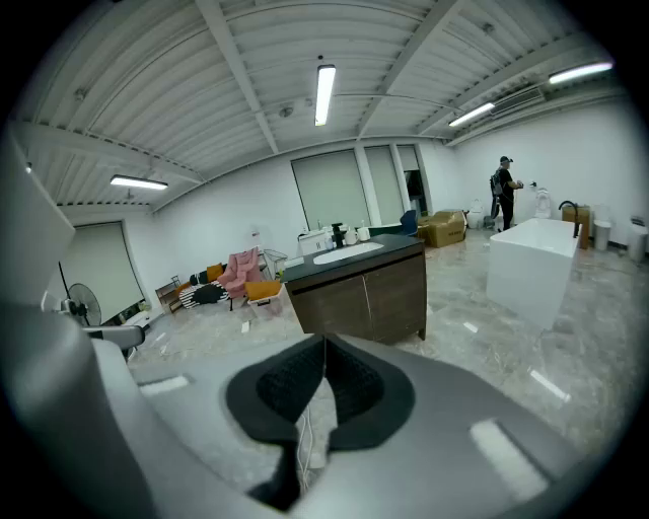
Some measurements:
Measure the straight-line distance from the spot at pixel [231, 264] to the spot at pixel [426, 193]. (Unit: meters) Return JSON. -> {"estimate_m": 5.17}
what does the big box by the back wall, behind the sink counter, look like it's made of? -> it looks like it's made of cardboard.
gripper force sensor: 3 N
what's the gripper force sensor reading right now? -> the gripper force sensor is reading 3 N.
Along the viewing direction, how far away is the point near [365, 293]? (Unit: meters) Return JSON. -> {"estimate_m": 0.79}
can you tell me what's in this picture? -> it's a wide fisheye view of a white-walled room with a sink counter, a white bathtub, a person standing at the back and assorted items around the floor, with a gripper in the foreground.
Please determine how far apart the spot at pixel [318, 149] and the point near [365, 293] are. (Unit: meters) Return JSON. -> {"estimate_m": 3.73}
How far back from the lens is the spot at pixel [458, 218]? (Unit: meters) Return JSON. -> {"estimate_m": 2.46}
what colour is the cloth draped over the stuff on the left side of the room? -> pink
